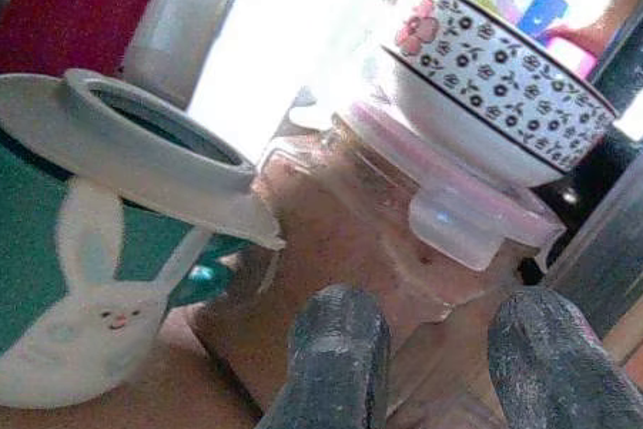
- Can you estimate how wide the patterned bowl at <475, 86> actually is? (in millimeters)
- roughly 47 millimeters
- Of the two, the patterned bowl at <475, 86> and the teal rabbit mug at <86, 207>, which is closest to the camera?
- the teal rabbit mug
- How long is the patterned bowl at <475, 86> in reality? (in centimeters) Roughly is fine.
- roughly 9 centimeters
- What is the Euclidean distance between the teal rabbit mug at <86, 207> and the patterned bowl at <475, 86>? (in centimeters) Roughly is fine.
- roughly 13 centimeters
